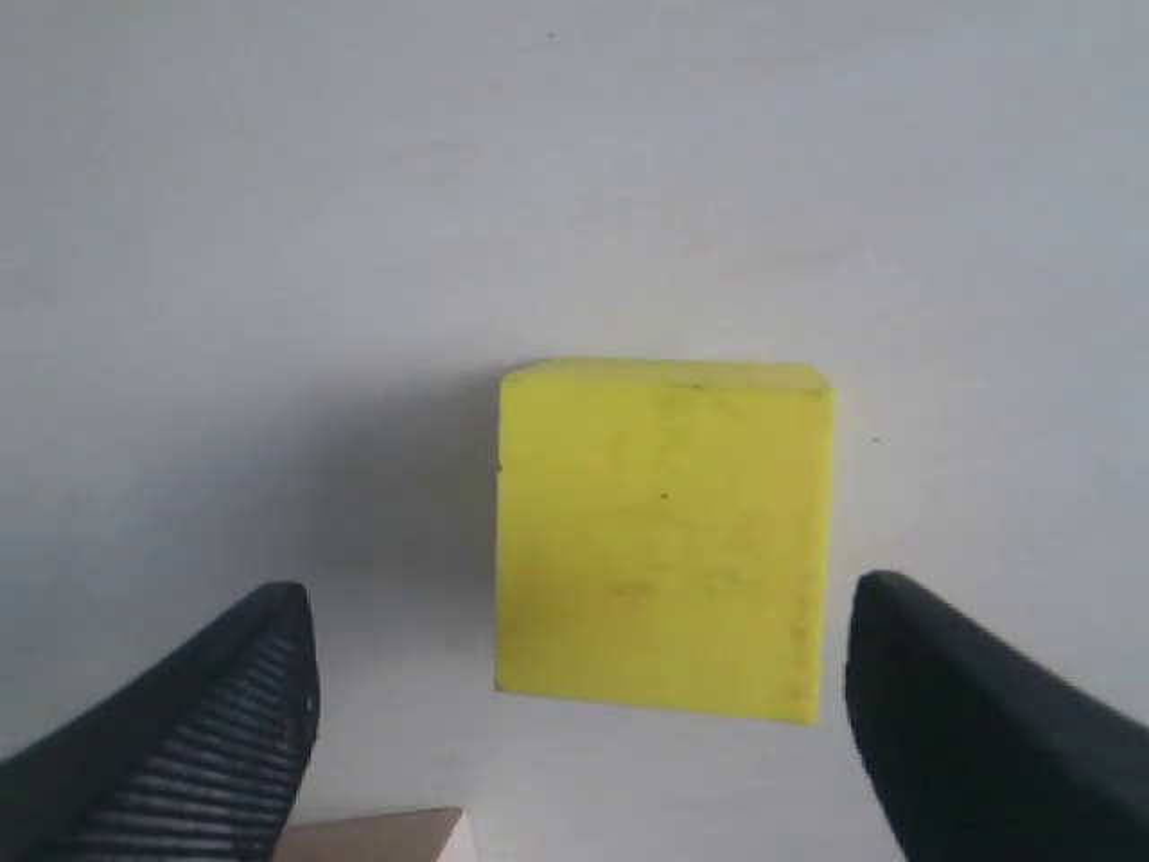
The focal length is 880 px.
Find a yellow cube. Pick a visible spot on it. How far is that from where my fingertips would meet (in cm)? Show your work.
Where the fingertips would meet: at (583, 644), depth: about 12.0 cm
Yellow cube: at (665, 485), depth: about 15.8 cm
Ahead = object depth - fingertip depth = 15.8 - 12.0 = 3.8 cm
Right of the fingertips: about 1.5 cm
Down from the fingertips: about -1.8 cm
Distance = sqrt(ahead^2 + right^2 + down^2) = sqrt(3.8^2 + 1.5^2 + (-1.8)^2) = 4.5 cm
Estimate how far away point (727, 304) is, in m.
0.214
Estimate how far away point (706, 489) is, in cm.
15.7
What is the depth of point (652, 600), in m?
0.161
